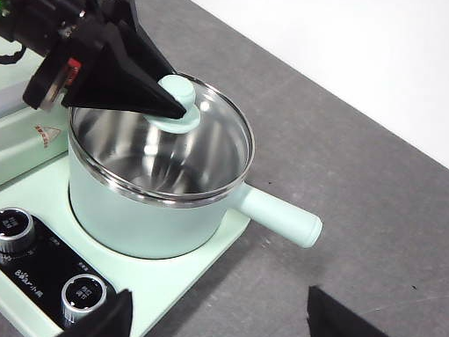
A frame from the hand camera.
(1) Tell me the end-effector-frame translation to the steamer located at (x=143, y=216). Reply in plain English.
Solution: Measured from the fingertips in the gripper frame, the steamer located at (x=143, y=216) lies 60 mm to the left, 47 mm down and 181 mm forward.
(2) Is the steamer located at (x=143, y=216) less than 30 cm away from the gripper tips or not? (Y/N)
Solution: Y
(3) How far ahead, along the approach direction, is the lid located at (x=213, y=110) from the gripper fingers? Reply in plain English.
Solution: Along where the gripper points, the separation between its tips and the lid located at (x=213, y=110) is 278 mm.
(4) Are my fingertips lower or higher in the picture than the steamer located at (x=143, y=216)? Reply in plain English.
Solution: The fingertips are lower in the picture.
